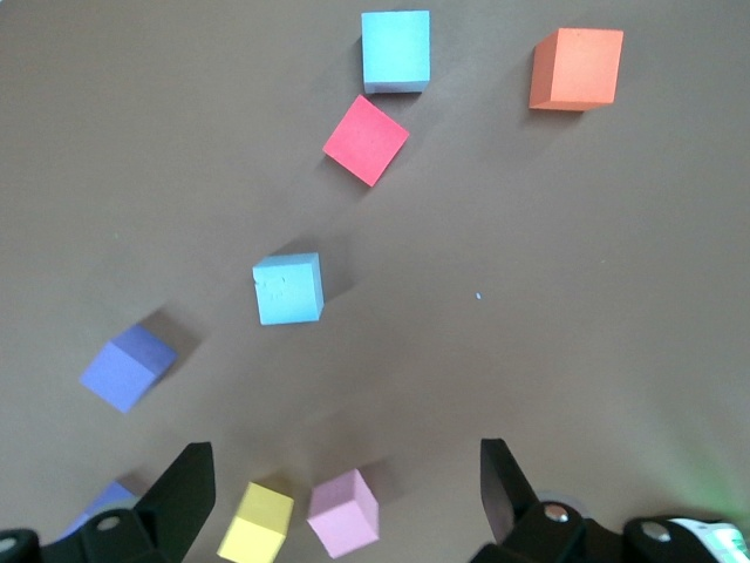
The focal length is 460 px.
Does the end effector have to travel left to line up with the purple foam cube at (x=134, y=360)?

yep

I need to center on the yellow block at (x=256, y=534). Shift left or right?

left

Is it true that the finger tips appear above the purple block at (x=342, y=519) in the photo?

yep

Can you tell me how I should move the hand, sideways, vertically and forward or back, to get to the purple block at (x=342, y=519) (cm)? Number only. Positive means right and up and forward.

(-2.7, -25.4, +33.4)

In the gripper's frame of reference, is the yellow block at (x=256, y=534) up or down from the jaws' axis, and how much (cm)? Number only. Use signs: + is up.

-27.2

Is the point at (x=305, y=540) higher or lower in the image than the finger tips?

lower

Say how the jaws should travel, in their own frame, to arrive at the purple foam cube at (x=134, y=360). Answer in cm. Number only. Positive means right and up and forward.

(-24.3, -5.7, +30.9)

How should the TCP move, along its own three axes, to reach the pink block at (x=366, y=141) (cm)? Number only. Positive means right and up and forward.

(+0.3, +16.1, +28.0)

